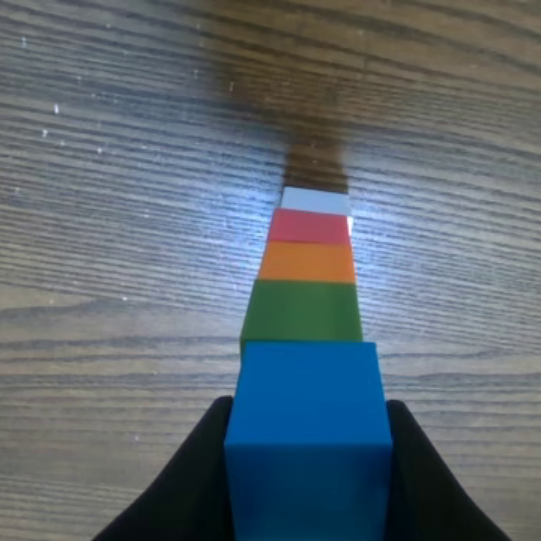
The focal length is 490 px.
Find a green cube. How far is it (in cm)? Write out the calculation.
Location: (299, 310)
Edge pixels: (247, 315), (358, 305)
Size in pixels = √((358 - 247)² + (315 - 305)²) = 111 px
Real size ≈ 2.7 cm
Depth = focal length × real size / size in pixels = 490 × 2.7 / 111 = 11.9 cm
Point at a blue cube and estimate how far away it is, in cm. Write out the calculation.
Location: (310, 436)
Edge pixels: (226, 441), (391, 441)
Size in pixels = 391 - 226 = 165 px
Real size ≈ 2.5 cm
Depth = focal length × real size / size in pixels = 490 × 2.5 / 165 = 7.4 cm
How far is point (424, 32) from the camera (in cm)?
16.9
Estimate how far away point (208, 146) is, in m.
0.19
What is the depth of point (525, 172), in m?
0.19
